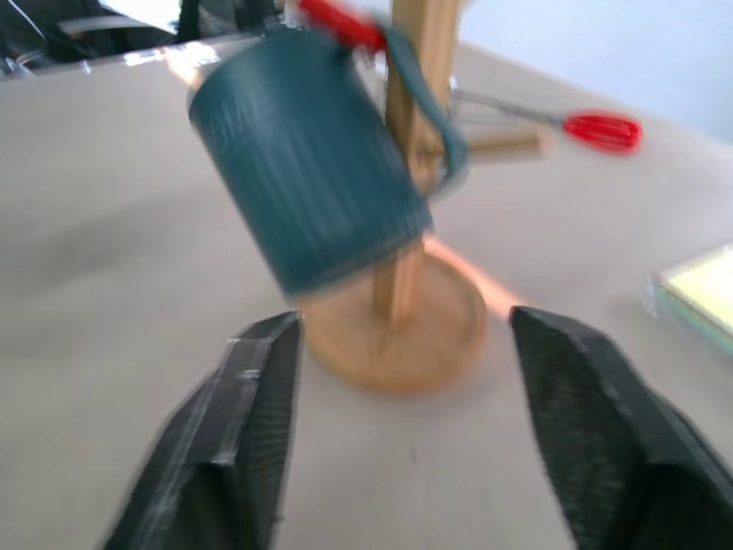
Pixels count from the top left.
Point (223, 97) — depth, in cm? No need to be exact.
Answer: 17 cm
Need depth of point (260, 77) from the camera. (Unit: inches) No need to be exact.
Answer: 6 in
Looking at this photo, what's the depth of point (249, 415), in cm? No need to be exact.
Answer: 6 cm
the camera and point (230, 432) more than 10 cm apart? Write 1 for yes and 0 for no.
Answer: 0
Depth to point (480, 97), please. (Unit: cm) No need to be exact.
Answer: 54 cm
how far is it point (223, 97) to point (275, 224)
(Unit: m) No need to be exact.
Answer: 0.05 m
